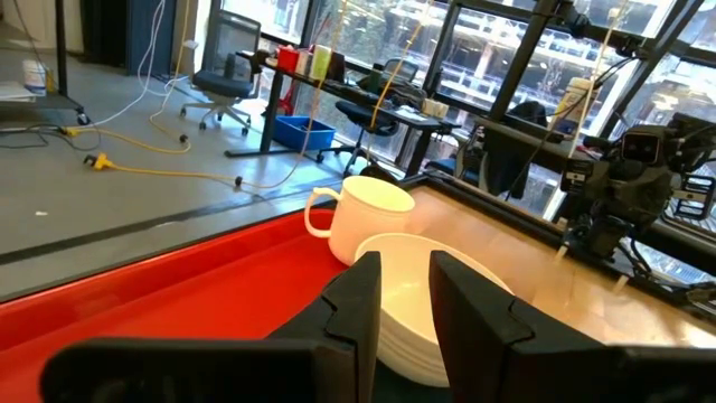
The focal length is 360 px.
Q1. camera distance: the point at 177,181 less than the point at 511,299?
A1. No.

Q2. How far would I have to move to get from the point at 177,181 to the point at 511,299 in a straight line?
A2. Around 2.57 meters.

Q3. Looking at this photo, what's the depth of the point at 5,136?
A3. 2.21 meters from the camera.

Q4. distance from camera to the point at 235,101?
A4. I'd estimate 3.44 meters.

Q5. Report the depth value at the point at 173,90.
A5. Somewhere near 4.07 meters.

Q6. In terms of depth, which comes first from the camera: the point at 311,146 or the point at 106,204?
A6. The point at 106,204 is in front.

